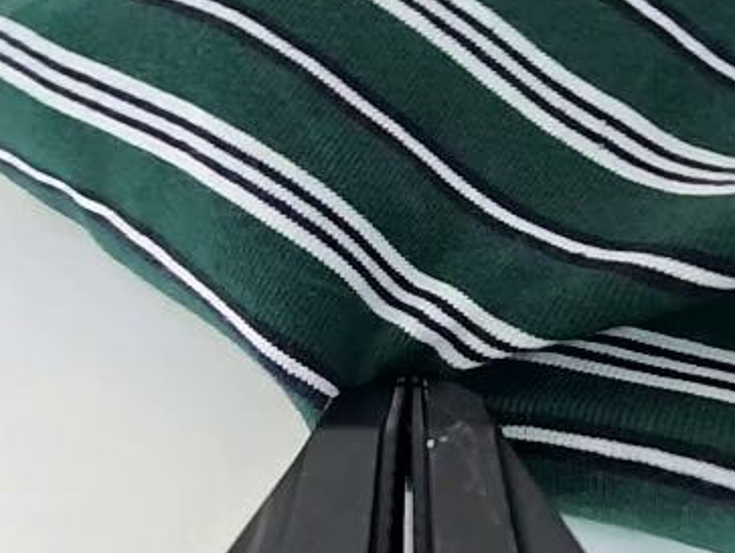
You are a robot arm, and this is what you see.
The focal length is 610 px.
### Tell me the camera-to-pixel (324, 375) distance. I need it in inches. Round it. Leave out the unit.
3

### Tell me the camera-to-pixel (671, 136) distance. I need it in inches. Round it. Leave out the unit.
4

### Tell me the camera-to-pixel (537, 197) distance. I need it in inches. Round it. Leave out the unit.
4

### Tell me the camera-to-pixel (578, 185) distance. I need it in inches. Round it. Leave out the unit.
4

